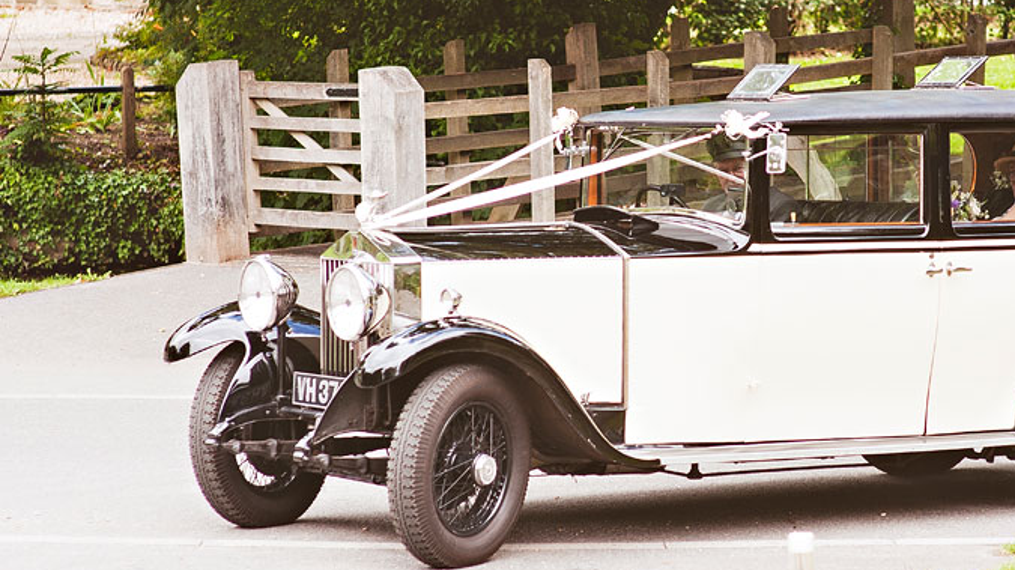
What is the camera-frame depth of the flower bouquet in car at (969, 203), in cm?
1542.2
